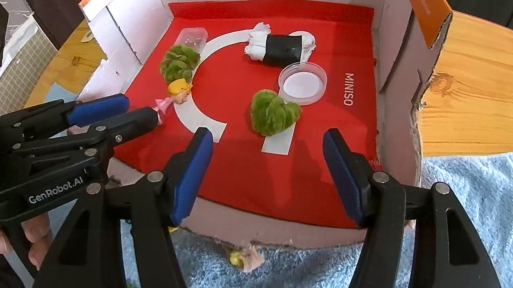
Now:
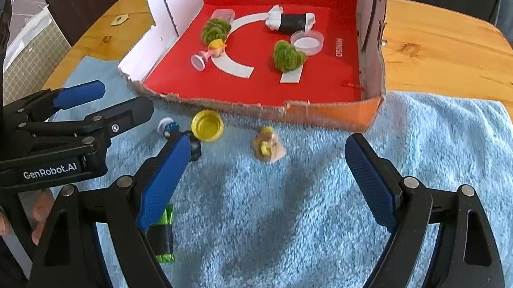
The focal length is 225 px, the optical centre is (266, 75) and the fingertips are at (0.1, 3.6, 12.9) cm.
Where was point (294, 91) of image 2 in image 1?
[280, 170]
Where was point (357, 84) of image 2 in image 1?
[373, 158]
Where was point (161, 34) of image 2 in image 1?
[117, 68]
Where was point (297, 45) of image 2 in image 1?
[288, 90]
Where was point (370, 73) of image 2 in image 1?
[394, 143]
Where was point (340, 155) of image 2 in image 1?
[336, 266]
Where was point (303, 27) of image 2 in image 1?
[297, 58]
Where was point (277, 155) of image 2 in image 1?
[252, 265]
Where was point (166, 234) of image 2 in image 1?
out of view
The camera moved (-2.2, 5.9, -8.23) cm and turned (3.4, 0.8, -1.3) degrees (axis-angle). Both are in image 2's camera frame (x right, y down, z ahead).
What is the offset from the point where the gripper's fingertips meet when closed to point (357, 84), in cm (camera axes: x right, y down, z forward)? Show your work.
In image 1: (373, 158)
Lens distortion: too large to triangulate
Depth ≈ 21.8 cm
Right of the camera ≈ 9.4 cm
Down from the camera ≈ 0.8 cm
Offset = (right, down, depth) − fingertips = (9.4, 0.8, 21.8) − (0.1, 3.6, 12.9) = (9.3, -2.8, 8.9) cm
If I closed now, would that point be between the fingertips? no
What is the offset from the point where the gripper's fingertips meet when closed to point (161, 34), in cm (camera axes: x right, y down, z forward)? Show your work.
In image 1: (117, 68)
Lens distortion: too large to triangulate
Depth ≈ 29.5 cm
Right of the camera ≈ -15.0 cm
Down from the camera ≈ -6.0 cm
Offset = (right, down, depth) − fingertips = (-15.0, -6.0, 29.5) − (0.1, 3.6, 12.9) = (-15.1, -9.6, 16.6) cm
If I closed now, would that point be between the fingertips? no
